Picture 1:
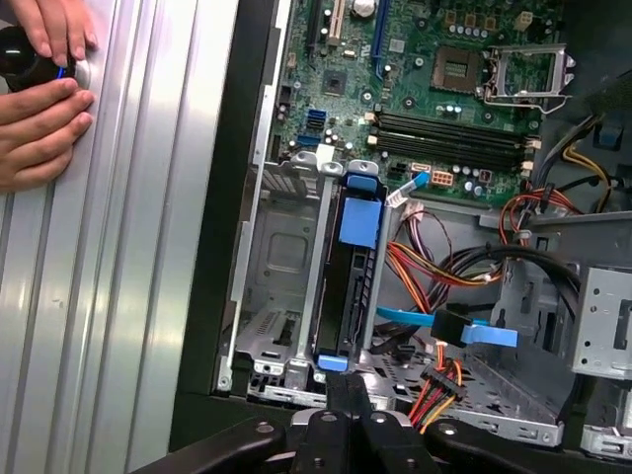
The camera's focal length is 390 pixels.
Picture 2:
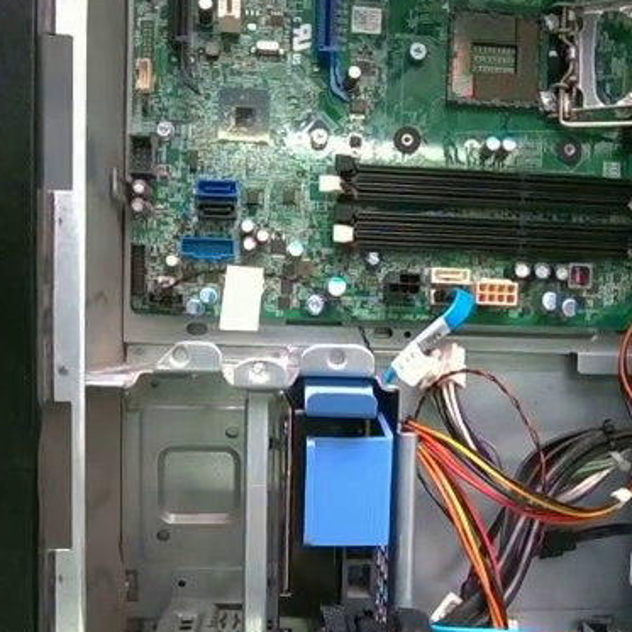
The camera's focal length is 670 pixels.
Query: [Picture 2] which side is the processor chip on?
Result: right
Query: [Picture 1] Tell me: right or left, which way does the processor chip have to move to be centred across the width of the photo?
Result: left
